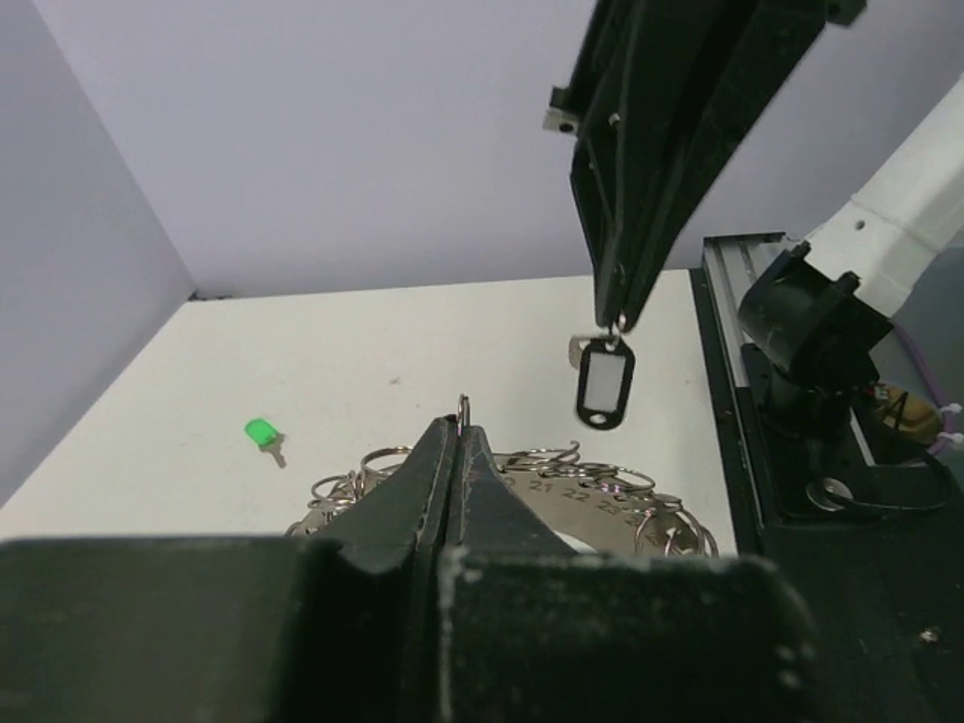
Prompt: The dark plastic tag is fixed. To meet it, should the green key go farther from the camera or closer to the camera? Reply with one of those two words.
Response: Closer

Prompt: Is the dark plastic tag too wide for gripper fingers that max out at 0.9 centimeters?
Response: Yes

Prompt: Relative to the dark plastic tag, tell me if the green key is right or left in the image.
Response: Left

